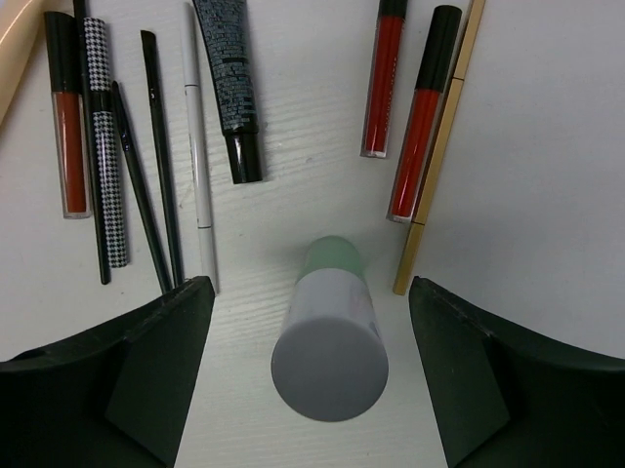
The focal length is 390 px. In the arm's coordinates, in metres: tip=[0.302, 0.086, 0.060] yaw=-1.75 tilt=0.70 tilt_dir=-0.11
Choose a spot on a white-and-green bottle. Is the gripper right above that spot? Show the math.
White-and-green bottle: at (330, 351)
Where the gripper would land: (309, 286)
Error right in the picture ~ 0.009 m
Error up in the picture ~ 0.001 m
Picture right, in the arm's axes = (cos(yaw), sin(yaw)) = (cos(-1.75), sin(-1.75)) = (-0.178, -0.984)
Picture up, in the arm's axes = (-sin(yaw), cos(yaw)) = (0.984, -0.178)
Move = error right * picture right + error up * picture up = 0.009 * (-0.178, -0.984) + 0.001 * (0.984, -0.178) = (-0.001, -0.009) m
New position = tip + move = (0.302, 0.086) + (-0.001, -0.009) = (0.301, 0.077) m
Length of the move = sqrt((-0.001)**2 + (-0.009)**2) = 0.009 m
Lined up (within 0.02 m)? 0.009 < 0.02, so yes
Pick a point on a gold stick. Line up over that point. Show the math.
Gold stick: at (439, 157)
Where the gripper would land: (309, 286)
Error right in the picture ~ 0.061 m
Error up in the picture ~ 0.050 m
Picture right, in the arm's axes = (cos(yaw), sin(yaw)) = (cos(-1.75), sin(-1.75)) = (-0.178, -0.984)
Picture up, in the arm's axes = (-sin(yaw), cos(yaw)) = (0.984, -0.178)
Move = error right * picture right + error up * picture up = 0.061 * (-0.178, -0.984) + 0.050 * (0.984, -0.178) = (0.038, -0.069) m
New position = tip + move = (0.302, 0.086) + (0.038, -0.069) = (0.340, 0.017) m
Length of the move = sqrt(0.038**2 + (-0.069)**2) = 0.079 m
Lined up to begin with (within 0.02 m)? 0.079 >= 0.02, so no
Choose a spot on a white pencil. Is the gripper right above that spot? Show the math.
White pencil: at (198, 127)
Where the gripper would land: (309, 286)
Error right in the picture ~ -0.062 m
Error up in the picture ~ 0.068 m
Picture right, in the arm's axes = (cos(yaw), sin(yaw)) = (cos(-1.75), sin(-1.75)) = (-0.178, -0.984)
Picture up, in the arm's axes = (-sin(yaw), cos(yaw)) = (0.984, -0.178)
Move = error right * picture right + error up * picture up = -0.062 * (-0.178, -0.984) + 0.068 * (0.984, -0.178) = (0.078, 0.049) m
New position = tip + move = (0.302, 0.086) + (0.078, 0.049) = (0.380, 0.135) m
Length of the move = sqrt(0.078**2 + 0.049**2) = 0.092 m
Lined up (within 0.02 m)? 0.092 >= 0.02, so no
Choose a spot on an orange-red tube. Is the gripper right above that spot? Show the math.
Orange-red tube: at (66, 127)
Where the gripper would land: (309, 286)
Error right in the picture ~ -0.128 m
Error up in the picture ~ 0.068 m
Picture right, in the arm's axes = (cos(yaw), sin(yaw)) = (cos(-1.75), sin(-1.75)) = (-0.178, -0.984)
Picture up, in the arm's axes = (-sin(yaw), cos(yaw)) = (0.984, -0.178)
Move = error right * picture right + error up * picture up = -0.128 * (-0.178, -0.984) + 0.068 * (0.984, -0.178) = (0.090, 0.114) m
New position = tip + move = (0.302, 0.086) + (0.090, 0.114) = (0.392, 0.200) m
Length of the move = sqrt(0.090**2 + 0.114**2) = 0.145 m
Lined up (within 0.02 m)? 0.145 >= 0.02, so no
